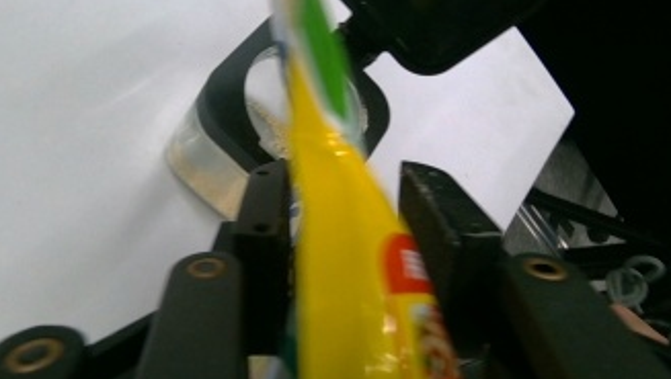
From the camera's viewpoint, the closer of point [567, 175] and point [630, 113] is point [630, 113].
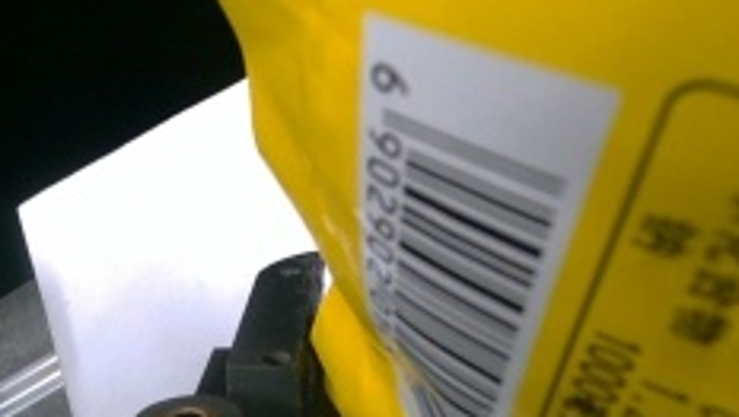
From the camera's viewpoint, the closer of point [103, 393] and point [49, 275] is point [103, 393].
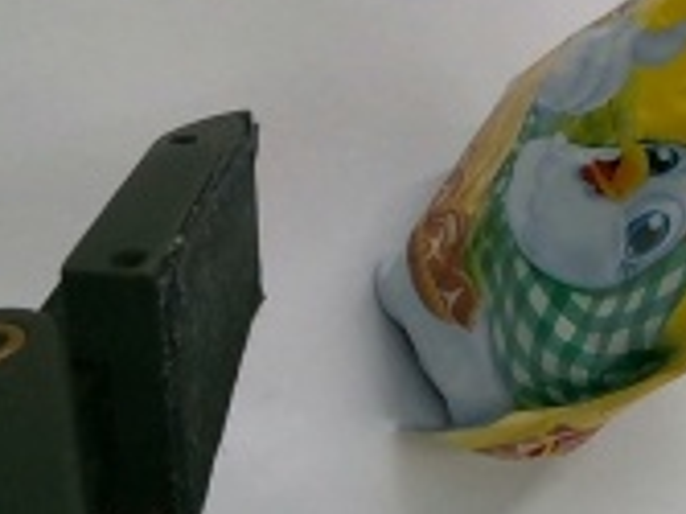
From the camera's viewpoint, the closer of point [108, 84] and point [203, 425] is point [203, 425].
